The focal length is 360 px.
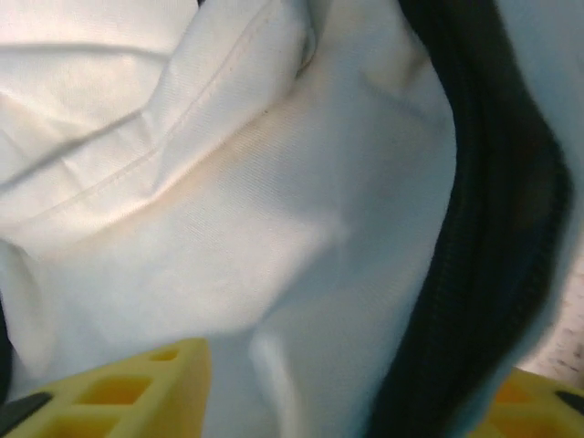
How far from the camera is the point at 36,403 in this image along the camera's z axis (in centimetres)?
6.1

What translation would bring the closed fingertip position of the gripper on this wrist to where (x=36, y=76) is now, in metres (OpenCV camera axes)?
(-0.112, -0.098, 0.060)

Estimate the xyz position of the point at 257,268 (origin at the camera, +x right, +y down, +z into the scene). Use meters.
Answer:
(-0.014, 0.018, 0.142)

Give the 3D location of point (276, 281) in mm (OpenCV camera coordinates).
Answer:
(-7, 23, 139)

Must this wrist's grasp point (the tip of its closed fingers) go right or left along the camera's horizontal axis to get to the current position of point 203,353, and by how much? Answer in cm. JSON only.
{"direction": "left", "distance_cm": 2.4}

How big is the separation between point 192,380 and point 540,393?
0.069m

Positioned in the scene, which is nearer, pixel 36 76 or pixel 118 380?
pixel 118 380

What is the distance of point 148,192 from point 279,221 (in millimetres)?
61

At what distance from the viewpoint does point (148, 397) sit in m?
0.063

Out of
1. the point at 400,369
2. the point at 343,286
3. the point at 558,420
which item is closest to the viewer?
the point at 558,420

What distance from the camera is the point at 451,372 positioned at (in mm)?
71

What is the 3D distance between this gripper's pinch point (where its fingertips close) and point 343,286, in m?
0.039

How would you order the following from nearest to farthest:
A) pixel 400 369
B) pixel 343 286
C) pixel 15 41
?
1. pixel 400 369
2. pixel 343 286
3. pixel 15 41

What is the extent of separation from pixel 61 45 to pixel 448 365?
18.4 cm

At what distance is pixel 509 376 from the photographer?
6.9 centimetres

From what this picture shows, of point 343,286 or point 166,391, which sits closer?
point 166,391

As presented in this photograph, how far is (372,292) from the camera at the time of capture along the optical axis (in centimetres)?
12.1

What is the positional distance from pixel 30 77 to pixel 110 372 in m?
0.145

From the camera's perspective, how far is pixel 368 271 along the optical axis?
0.122m

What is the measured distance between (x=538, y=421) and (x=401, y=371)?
1.17 inches

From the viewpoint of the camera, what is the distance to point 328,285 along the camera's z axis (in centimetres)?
12.8

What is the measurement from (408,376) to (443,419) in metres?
0.017

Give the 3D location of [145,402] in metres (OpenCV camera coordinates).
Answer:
(-0.026, 0.031, 0.061)

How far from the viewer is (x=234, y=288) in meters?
0.147

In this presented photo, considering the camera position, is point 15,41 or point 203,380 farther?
point 15,41

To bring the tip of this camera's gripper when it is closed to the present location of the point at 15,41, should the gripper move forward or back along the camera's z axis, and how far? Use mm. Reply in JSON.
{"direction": "forward", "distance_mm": 60}

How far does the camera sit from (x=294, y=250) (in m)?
0.134
